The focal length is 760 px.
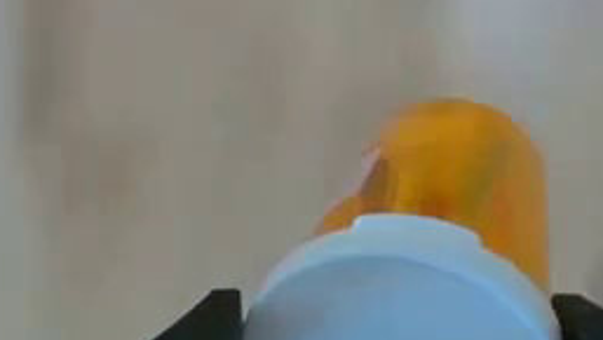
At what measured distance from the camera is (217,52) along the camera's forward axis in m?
0.23

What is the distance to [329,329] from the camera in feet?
0.33

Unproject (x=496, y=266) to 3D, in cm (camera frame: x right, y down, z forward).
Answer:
(2.4, 1.2, 9.4)

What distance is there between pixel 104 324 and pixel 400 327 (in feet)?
0.56

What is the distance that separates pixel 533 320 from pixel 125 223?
0.557 ft

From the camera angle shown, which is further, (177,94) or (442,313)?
(177,94)

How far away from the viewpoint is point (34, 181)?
23.8 cm

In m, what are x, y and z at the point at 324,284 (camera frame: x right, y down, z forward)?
(0.003, 0.015, 0.099)

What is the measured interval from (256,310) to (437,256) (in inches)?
1.02

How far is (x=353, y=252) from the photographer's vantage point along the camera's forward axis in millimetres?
96

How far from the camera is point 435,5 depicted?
22.3 centimetres

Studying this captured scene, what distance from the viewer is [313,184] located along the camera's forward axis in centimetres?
23.4

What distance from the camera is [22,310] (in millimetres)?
246

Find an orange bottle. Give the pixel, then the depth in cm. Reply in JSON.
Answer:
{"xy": [411, 329], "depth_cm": 9.7}

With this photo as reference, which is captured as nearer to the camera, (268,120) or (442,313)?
(442,313)

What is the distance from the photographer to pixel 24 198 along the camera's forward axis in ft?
0.79

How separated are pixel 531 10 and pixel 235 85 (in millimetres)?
90
